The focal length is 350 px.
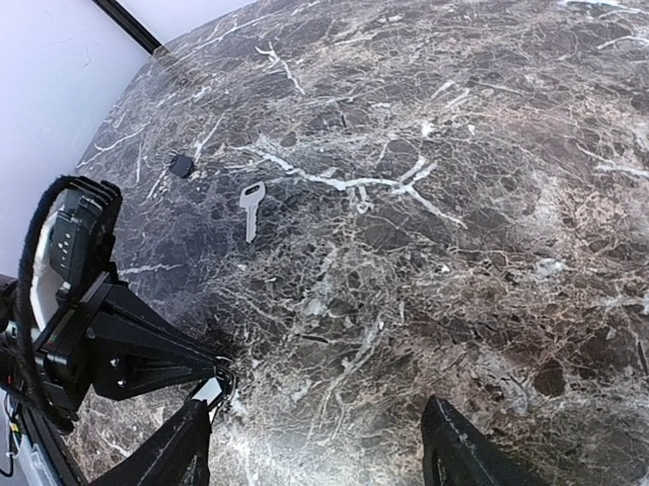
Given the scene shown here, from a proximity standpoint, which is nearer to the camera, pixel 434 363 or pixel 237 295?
pixel 434 363

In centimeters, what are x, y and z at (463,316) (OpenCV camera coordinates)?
(7.3, 3.6, 15.8)

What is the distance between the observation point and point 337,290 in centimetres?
19.9

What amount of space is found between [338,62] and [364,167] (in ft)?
0.454

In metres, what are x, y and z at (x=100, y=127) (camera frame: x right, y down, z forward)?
(-0.463, -0.253, 0.627)

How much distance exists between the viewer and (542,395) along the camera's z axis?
124 millimetres

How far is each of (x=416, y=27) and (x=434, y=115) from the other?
123 mm

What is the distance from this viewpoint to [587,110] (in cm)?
16.1

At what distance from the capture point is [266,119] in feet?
1.006

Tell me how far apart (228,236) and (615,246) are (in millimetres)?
255

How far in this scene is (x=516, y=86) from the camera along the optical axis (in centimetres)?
19.4

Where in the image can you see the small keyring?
(216, 391)

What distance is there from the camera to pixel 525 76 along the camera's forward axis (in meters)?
0.193

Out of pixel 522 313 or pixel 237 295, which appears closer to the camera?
pixel 522 313

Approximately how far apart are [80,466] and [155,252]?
0.788 feet

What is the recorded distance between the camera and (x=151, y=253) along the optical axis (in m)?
0.309

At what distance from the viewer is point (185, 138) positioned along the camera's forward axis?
1.229 ft

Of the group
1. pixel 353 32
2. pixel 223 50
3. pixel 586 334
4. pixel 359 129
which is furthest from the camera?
pixel 223 50
